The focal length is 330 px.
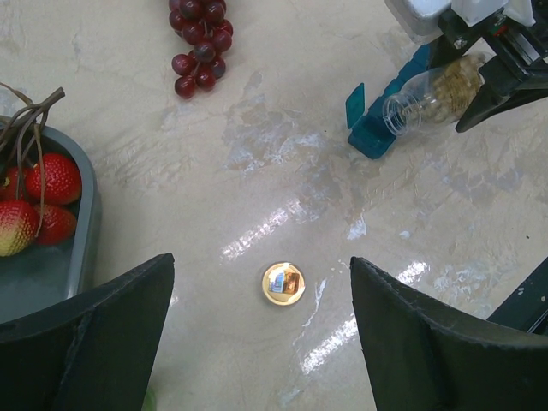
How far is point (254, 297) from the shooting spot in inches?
11.73

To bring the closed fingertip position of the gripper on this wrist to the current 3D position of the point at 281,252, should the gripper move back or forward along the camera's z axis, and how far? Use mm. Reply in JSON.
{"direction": "forward", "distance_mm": 162}

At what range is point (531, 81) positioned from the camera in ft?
0.622

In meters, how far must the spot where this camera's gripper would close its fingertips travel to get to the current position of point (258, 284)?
0.160

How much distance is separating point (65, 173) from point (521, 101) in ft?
1.167

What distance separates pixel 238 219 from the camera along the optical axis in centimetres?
31.5

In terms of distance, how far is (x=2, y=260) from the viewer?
0.284 metres

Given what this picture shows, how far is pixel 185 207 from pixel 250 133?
9.9 centimetres

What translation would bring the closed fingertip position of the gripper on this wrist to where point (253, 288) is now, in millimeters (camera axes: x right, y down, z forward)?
(-15, 48, 151)

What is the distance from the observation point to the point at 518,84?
0.187 m

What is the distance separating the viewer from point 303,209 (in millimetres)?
323

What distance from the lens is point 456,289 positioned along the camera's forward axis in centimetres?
31.6

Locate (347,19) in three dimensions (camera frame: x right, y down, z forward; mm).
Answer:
(79, -221, 388)

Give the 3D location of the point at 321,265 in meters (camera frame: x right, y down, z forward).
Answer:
(0.039, 0.053, 0.311)

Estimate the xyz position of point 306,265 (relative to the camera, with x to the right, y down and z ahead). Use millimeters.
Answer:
(25, 53, 310)

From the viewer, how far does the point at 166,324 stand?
286 millimetres

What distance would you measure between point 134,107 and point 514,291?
1.376 feet

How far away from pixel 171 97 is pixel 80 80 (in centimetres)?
9.5

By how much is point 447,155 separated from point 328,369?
0.247 meters

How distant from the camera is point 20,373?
59mm

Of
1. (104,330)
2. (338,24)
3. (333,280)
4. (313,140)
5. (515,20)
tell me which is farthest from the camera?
(338,24)

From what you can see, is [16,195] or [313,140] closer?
[16,195]

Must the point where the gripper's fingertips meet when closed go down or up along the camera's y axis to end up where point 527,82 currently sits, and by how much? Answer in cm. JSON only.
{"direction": "up", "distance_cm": 9.6}

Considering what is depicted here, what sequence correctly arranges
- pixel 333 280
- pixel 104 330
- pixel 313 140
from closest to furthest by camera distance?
pixel 104 330
pixel 333 280
pixel 313 140

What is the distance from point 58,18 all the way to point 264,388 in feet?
1.403

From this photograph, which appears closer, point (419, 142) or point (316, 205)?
point (316, 205)
